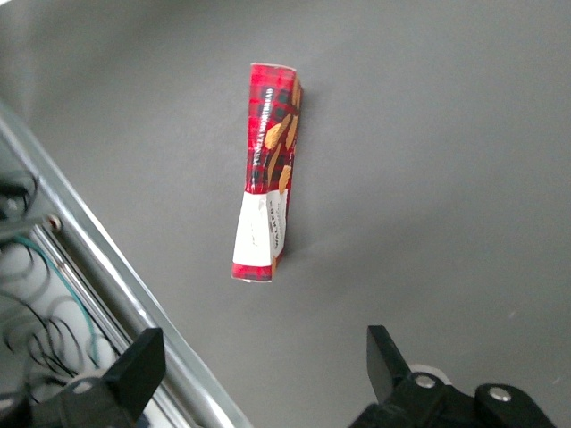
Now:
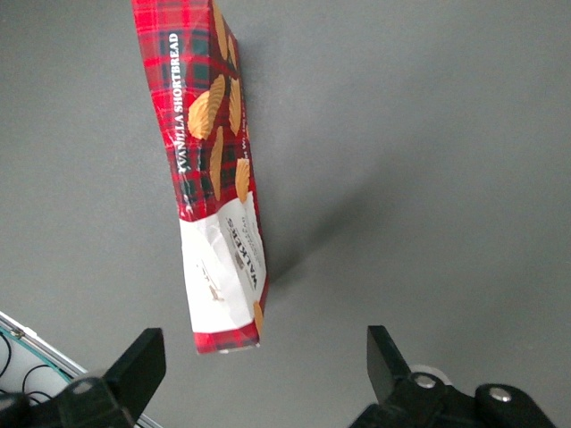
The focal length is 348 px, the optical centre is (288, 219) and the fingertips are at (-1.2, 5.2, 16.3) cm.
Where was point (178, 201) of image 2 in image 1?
[247, 181]
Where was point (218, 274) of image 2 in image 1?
[258, 230]
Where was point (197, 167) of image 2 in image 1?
[263, 164]
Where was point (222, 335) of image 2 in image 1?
[249, 268]
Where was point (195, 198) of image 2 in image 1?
[257, 181]
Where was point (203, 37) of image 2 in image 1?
[285, 93]
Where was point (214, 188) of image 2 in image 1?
[268, 179]
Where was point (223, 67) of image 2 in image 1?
[291, 109]
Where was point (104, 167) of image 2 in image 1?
[195, 149]
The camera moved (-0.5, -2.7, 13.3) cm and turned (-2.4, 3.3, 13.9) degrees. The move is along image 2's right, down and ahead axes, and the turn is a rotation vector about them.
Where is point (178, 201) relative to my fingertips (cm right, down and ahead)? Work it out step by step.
Match in image 1: (247, 181)
Lens distortion: small
Without the rotation = (247, 181) rotated by (2.4, -3.3, -13.9) degrees = (217, 179)
Parallax in x = 217 − 178 = 39 px
Pixels from centre = 217 − 288 = -71 px
Depth = (focal length × move right − pixels from centre × move ahead) / parallax = (348 × (-0.5) − (-71) × 13.3) / 39 = (-174 − (-944.3)) / 39 = 770.3 / 39 = 19.8 cm
Right of the camera = (x − centre x) × depth / focal length = (178 − 288) × 19.8 / 348 = -6.3 cm
Down from the camera = (y − centre y) × depth / focal length = (201 − 219) × 19.8 / 348 = -1.0 cm
From the fingertips = (right, down, depth) − fingertips = (-6.3, -1.0, 19.8) − (-1.2, 5.2, 16.3) = (-5.1, -6.2, 3.5) cm
Between the fingers? no
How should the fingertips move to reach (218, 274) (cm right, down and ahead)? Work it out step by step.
Match in image 1: (258, 230)
Lens distortion: small
Without the rotation = (258, 230) rotated by (2.4, -3.3, -13.9) degrees = (240, 225)
Parallax in y = 225 − 274 = -49 px
Pixels from centre = 225 − 219 = 6 px
Depth = (focal length × move down − pixels from centre × move ahead) / parallax = (348 × (-2.7) − 6 × 13.3) / (-49) = (-939.6 − 79.8) / (-49) = -1019.4 / (-49) = 20.8 cm
Right of the camera = (x − centre x) × depth / focal length = (218 − 288) × 20.8 / 348 = -4.2 cm
Down from the camera = (y − centre y) × depth / focal length = (274 − 219) × 20.8 / 348 = 3.3 cm
From the fingertips = (right, down, depth) − fingertips = (-4.2, 3.3, 20.8) − (-1.2, 5.2, 16.3) = (-3.0, -1.9, 4.5) cm
Between the fingers? no
